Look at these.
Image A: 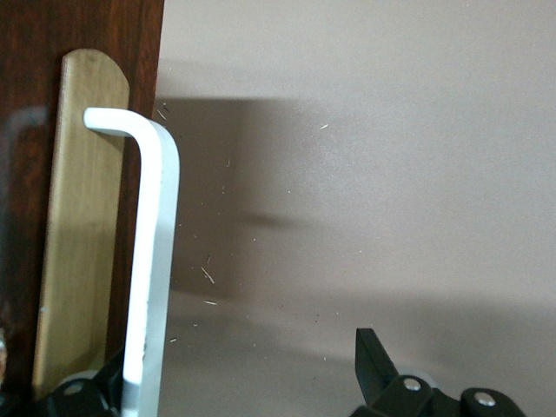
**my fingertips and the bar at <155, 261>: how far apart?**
About 8.2 centimetres.

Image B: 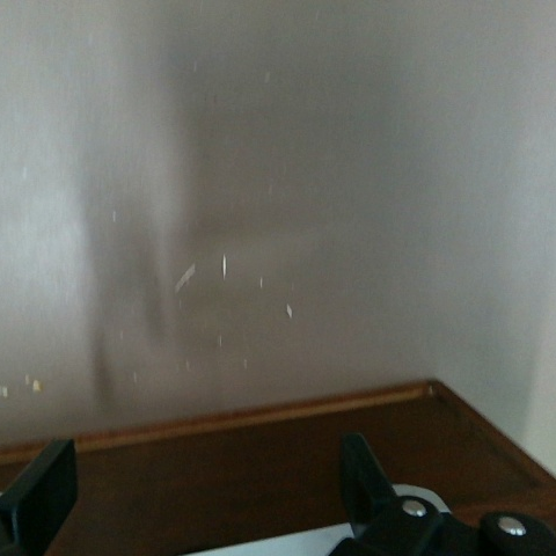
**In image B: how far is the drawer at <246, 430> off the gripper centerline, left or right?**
Right: 1.5 centimetres.

